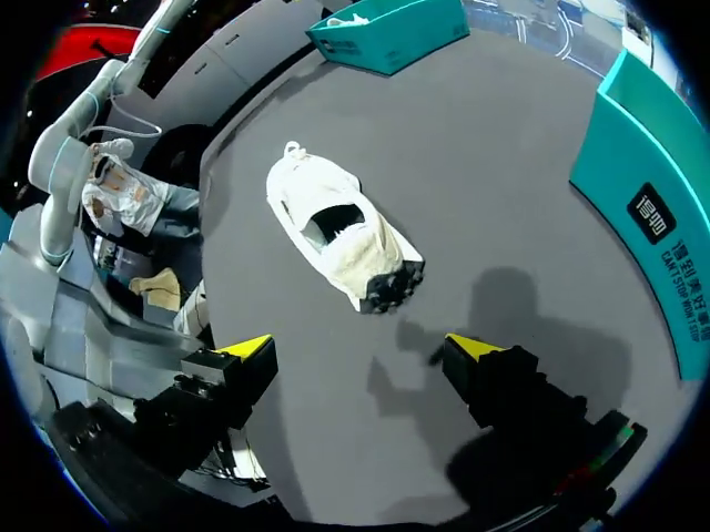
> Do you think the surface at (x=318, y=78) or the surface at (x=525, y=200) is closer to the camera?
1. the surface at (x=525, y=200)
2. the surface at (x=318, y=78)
1
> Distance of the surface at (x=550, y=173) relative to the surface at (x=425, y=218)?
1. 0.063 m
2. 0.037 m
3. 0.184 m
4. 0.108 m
3
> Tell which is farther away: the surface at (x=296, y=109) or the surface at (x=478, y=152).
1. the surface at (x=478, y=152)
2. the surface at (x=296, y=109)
2
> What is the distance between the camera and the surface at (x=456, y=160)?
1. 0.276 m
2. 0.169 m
1
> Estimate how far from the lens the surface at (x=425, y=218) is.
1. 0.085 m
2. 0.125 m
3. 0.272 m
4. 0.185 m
3
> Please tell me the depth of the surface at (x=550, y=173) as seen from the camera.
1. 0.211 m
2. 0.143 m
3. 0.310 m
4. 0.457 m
1
